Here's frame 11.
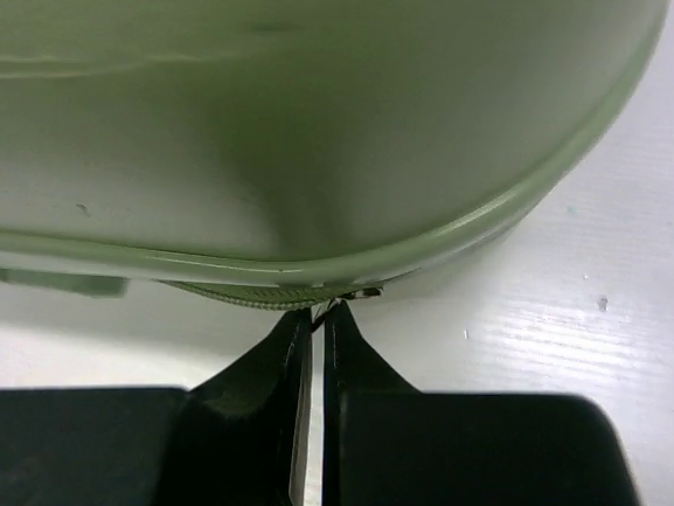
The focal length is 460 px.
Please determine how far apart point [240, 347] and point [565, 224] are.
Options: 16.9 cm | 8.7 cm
16.9 cm
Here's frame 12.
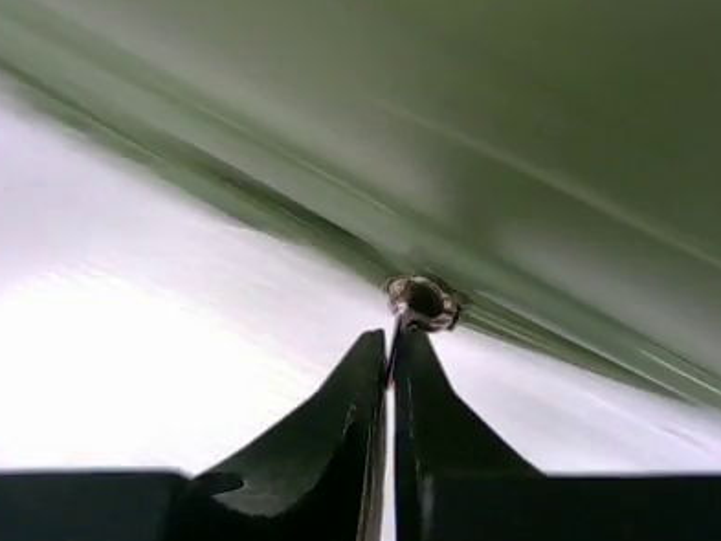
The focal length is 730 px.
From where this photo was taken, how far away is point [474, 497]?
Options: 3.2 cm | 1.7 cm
3.2 cm
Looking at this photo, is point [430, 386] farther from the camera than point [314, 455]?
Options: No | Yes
Yes
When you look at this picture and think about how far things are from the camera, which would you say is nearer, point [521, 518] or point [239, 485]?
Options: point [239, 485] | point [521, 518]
point [521, 518]
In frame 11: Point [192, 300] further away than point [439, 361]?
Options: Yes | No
Yes
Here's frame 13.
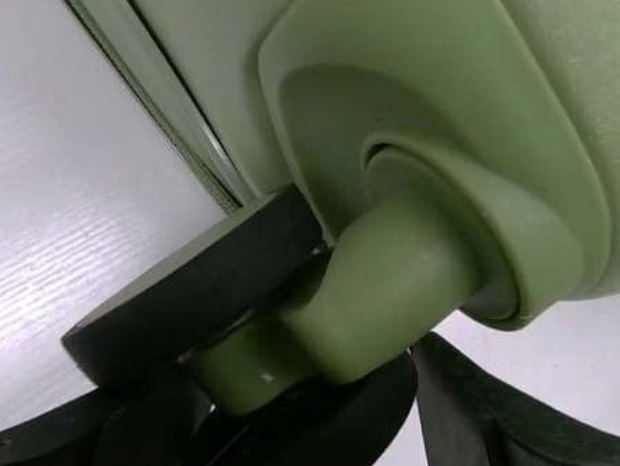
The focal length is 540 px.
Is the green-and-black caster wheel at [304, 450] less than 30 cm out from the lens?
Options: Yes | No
Yes
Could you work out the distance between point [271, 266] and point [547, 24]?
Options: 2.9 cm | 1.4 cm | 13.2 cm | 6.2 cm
6.2 cm
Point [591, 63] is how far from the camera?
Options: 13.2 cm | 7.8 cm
7.8 cm
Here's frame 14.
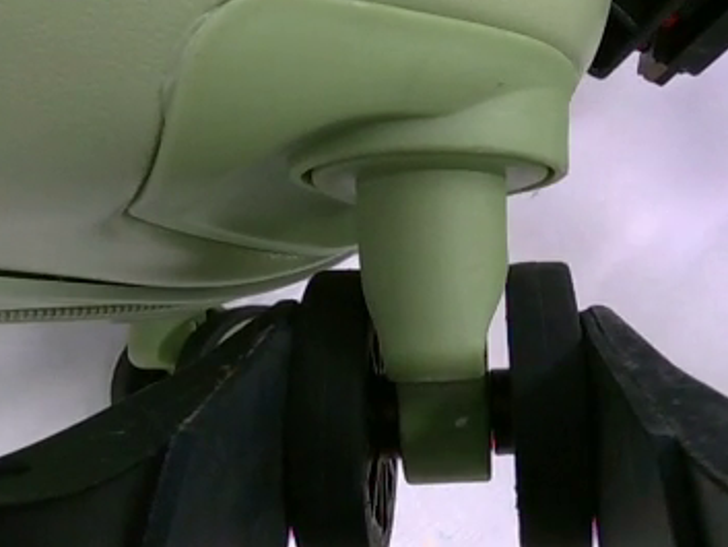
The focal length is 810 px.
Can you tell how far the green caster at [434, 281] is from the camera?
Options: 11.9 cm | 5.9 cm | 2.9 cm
11.9 cm
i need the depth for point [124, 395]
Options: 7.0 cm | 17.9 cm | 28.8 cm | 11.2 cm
28.8 cm
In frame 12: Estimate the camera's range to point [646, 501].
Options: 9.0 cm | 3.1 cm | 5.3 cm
3.1 cm
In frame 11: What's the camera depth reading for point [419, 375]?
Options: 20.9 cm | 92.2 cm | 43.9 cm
20.9 cm
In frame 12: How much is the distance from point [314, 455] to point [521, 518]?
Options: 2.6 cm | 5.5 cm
5.5 cm
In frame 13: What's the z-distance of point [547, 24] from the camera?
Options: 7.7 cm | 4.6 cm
7.7 cm
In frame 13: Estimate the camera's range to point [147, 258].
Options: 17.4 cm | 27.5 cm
27.5 cm
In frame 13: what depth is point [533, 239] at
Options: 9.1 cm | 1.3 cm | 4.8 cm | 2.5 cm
9.1 cm
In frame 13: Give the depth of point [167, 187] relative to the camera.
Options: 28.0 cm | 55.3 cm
28.0 cm
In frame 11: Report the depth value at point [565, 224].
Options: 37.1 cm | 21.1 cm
21.1 cm
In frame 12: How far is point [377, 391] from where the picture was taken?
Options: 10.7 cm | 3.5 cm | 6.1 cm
10.7 cm
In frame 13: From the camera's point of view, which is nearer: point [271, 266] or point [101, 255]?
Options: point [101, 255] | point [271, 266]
point [271, 266]
